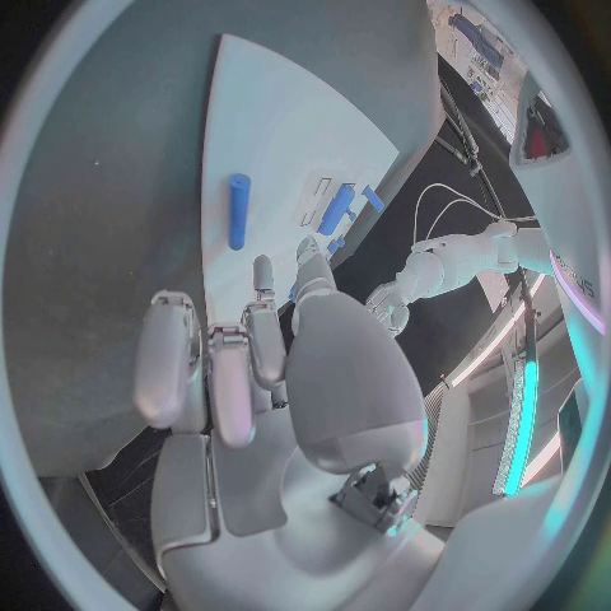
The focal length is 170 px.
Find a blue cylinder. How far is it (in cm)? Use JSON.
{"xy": [238, 183], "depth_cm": 9.2}
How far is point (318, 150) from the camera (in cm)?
13.3
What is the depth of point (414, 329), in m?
0.954
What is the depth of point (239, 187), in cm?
9.2
